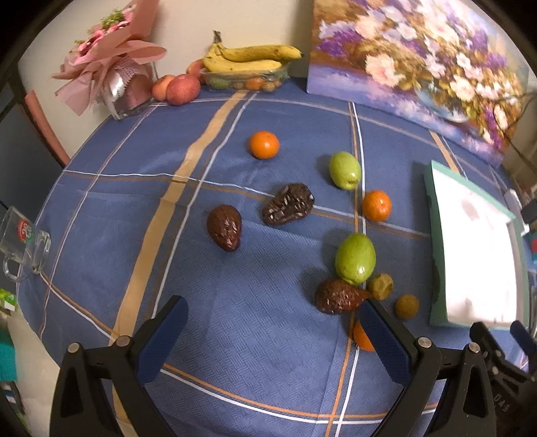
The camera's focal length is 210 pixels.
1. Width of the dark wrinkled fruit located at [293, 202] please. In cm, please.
3.3 centimetres
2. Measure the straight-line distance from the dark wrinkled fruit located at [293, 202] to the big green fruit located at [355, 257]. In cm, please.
7.8 centimetres
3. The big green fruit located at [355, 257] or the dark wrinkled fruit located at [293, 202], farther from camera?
the dark wrinkled fruit
